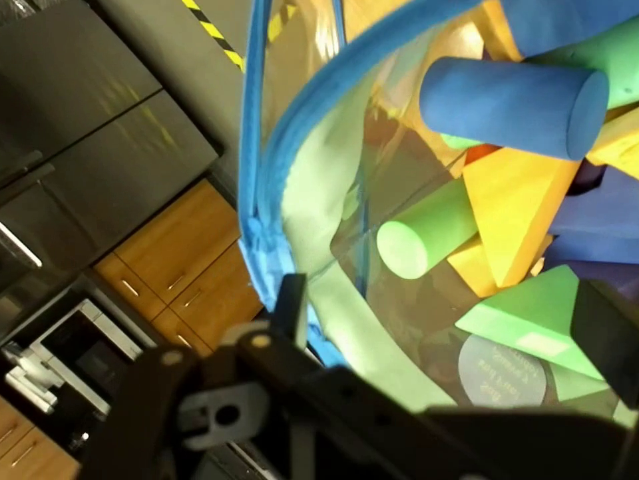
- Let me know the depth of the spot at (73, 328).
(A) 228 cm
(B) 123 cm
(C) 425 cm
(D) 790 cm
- A
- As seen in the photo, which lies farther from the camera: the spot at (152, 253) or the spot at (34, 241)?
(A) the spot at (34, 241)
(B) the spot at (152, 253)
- B
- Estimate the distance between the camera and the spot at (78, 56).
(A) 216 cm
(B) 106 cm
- A
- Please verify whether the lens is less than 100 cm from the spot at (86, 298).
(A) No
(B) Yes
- A
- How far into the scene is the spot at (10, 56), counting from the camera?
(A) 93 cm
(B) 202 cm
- B
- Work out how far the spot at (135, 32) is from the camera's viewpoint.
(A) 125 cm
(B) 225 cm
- B
